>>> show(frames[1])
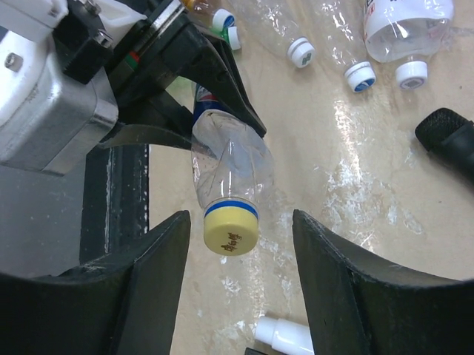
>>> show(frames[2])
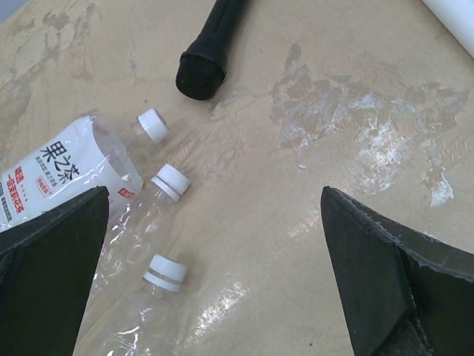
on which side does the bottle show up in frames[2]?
Left
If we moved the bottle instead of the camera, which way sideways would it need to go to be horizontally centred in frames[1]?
Left
